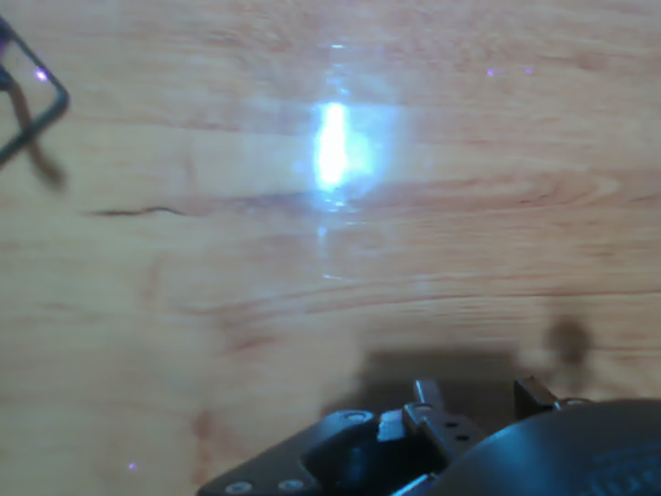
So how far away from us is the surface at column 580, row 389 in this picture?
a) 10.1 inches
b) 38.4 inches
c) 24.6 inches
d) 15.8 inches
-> d
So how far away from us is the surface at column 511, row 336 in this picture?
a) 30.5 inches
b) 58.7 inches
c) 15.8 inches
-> c
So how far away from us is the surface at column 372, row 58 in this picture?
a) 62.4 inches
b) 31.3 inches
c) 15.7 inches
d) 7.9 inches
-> c
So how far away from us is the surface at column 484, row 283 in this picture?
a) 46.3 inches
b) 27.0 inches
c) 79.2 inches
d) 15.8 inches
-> d
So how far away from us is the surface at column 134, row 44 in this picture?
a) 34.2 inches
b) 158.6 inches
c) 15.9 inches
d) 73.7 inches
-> c
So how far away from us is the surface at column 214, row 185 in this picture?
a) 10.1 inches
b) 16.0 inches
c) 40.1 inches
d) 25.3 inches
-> b
